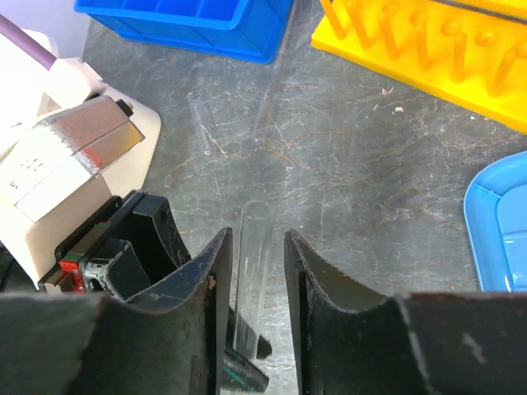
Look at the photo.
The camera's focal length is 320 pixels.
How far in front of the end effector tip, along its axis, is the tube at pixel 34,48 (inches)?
approximately 2.6 inches

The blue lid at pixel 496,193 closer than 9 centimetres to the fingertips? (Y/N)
N

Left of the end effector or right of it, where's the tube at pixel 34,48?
left

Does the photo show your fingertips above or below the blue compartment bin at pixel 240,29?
below

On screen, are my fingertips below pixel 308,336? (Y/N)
N

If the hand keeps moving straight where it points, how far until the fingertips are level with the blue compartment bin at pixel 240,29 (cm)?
approximately 27.5 centimetres

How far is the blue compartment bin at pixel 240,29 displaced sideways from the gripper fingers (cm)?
left 1.7 centimetres

